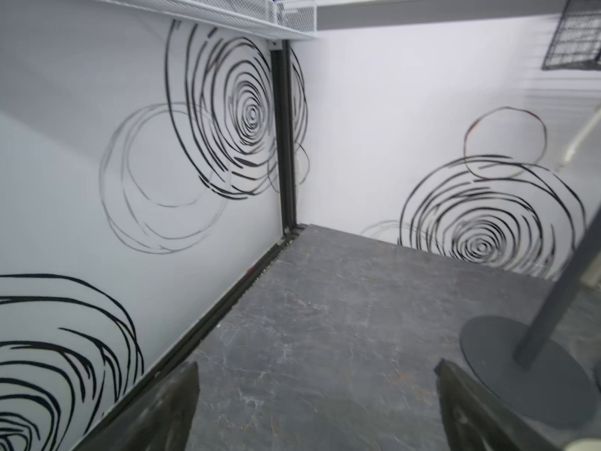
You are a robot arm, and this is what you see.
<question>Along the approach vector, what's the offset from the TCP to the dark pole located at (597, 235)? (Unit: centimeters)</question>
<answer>14.2</answer>
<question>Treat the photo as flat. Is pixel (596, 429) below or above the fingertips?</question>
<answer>below</answer>
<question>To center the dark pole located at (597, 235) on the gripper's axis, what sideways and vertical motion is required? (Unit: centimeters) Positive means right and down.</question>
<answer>26.0, 2.3</answer>
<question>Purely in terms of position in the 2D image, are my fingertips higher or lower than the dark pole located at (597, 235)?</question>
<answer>lower</answer>
